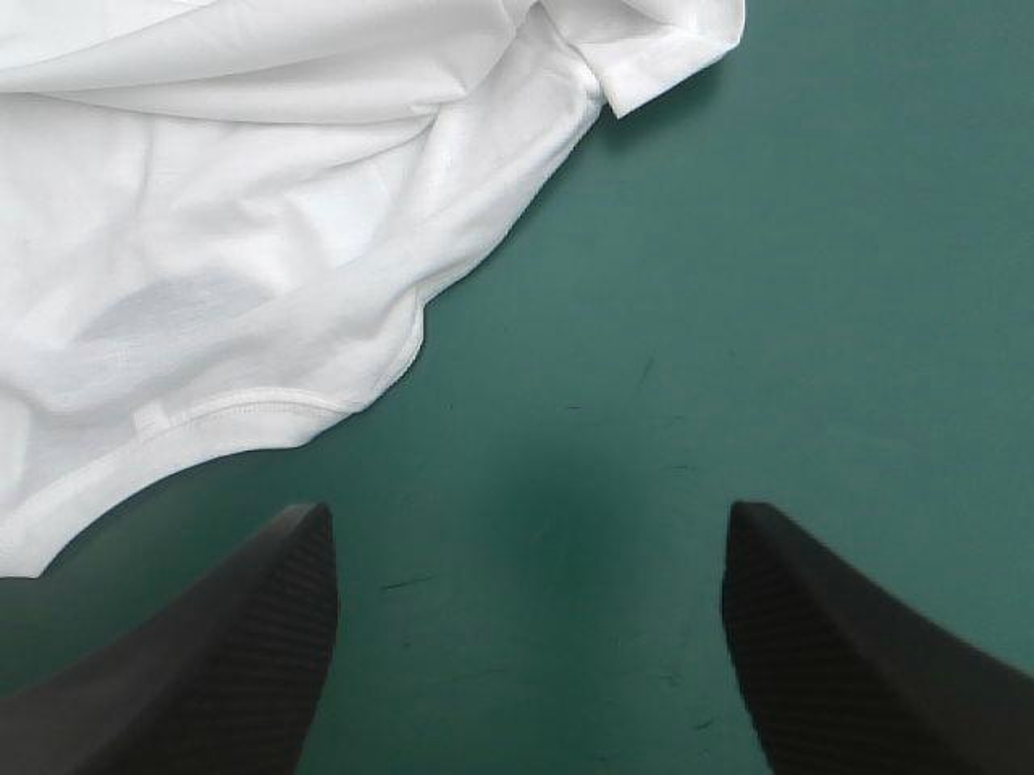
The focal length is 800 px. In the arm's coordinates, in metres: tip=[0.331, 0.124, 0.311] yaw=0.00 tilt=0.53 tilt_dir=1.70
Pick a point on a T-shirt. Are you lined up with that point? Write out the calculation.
T-shirt: pixel (246, 184)
Spot straight below the gripper: (553, 511)
Error right in the image ≈ -0.145 m
Error up in the image ≈ 0.146 m
Image right, in the arm's axes = (cos(yaw), sin(yaw)) = (cos(0.00), sin(0.00)) = (1.000, 0.000)
Image up, in the arm's axes = (-sin(yaw), cos(yaw)) = (0.000, 1.000)
Move = error right · image right + error up · image up = -0.145 · (1.000, 0.000) + 0.146 · (0.000, 1.000) = (-0.145, 0.146) m
New position = tip + move = (0.331, 0.124) + (-0.145, 0.146) = (0.186, 0.270) m
Distance to move = √((-0.145)² + 0.146²) = 0.206 m
Lined up (within 0.02 m)? 0.206 ≥ 0.02, so no
